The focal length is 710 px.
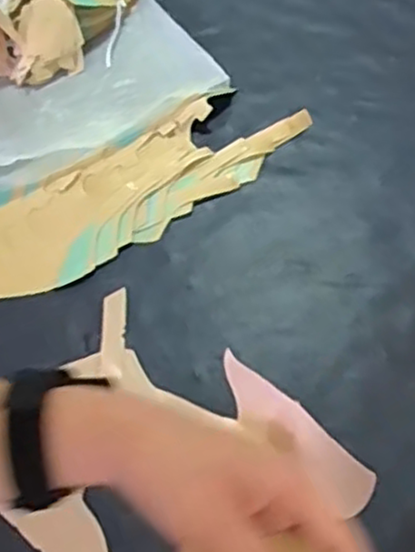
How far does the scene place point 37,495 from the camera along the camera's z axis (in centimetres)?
37.7

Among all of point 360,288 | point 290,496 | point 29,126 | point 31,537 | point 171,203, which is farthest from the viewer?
point 29,126

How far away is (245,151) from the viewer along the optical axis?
724 millimetres

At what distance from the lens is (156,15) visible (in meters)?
0.900

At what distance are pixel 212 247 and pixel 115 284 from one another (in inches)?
3.74

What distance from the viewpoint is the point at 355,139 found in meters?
0.737

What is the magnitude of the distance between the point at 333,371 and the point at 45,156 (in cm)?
37.2

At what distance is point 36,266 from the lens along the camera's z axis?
2.213ft

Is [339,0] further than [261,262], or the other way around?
[339,0]

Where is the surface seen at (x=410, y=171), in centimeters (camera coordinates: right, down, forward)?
(20.3, -10.4, 69.4)

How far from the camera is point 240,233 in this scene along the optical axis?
2.225ft

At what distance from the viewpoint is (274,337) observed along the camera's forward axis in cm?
60.6

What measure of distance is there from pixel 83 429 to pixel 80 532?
0.679ft

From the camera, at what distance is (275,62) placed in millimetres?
819

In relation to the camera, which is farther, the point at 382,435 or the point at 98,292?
the point at 98,292

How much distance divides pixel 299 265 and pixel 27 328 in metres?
0.247

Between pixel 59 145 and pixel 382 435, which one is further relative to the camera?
pixel 59 145

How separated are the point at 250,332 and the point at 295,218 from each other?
130 millimetres

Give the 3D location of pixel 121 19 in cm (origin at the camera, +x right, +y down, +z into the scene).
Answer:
(-11.4, -33.5, 88.8)

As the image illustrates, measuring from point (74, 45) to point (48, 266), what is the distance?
1.020ft

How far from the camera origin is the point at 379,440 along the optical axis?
0.542 meters

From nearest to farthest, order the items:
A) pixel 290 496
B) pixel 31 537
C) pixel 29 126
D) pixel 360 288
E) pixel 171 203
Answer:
1. pixel 290 496
2. pixel 31 537
3. pixel 360 288
4. pixel 171 203
5. pixel 29 126

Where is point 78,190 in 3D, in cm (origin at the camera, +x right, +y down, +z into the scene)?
(-13.3, -8.8, 72.7)
